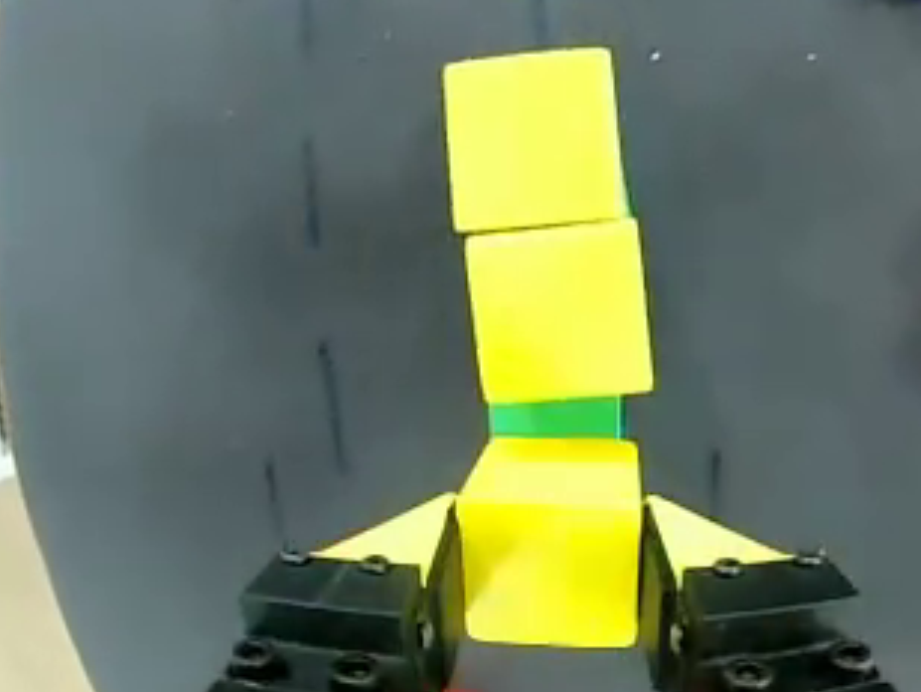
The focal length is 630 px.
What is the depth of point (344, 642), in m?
0.07
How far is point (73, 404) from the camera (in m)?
0.22
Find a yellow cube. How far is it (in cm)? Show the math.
Position in the image: (535, 162)
Edges: (524, 56), (541, 225)
Size in the image = √((541 − 524)² + (225 − 56)²) = 170 px
Actual size ≈ 3.0 cm
Distance = focal length × actual size ÷ size in the image = 630 × 3.0 ÷ 170 = 11.1 cm
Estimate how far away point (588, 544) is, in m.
0.09
